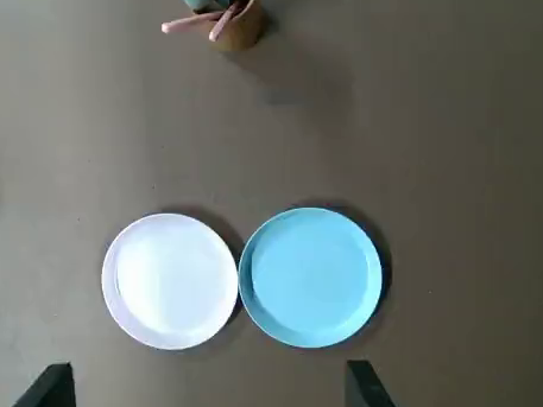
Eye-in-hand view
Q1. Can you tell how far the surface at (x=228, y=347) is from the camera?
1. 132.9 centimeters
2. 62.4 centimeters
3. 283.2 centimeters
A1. 2. 62.4 centimeters

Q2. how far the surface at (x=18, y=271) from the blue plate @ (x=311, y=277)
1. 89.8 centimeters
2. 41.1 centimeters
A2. 2. 41.1 centimeters

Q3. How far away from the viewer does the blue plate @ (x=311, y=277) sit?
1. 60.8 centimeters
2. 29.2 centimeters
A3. 1. 60.8 centimeters

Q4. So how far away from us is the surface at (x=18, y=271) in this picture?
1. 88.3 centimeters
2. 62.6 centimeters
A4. 2. 62.6 centimeters

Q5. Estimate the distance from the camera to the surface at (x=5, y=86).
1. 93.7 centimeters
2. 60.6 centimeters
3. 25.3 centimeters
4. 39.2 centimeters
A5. 2. 60.6 centimeters

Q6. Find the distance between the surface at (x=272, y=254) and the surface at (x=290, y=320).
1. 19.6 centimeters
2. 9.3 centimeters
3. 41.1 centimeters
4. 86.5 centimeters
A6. 2. 9.3 centimeters

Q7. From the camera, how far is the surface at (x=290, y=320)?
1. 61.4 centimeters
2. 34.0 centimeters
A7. 1. 61.4 centimeters

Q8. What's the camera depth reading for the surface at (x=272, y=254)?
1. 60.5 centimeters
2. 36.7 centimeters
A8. 1. 60.5 centimeters

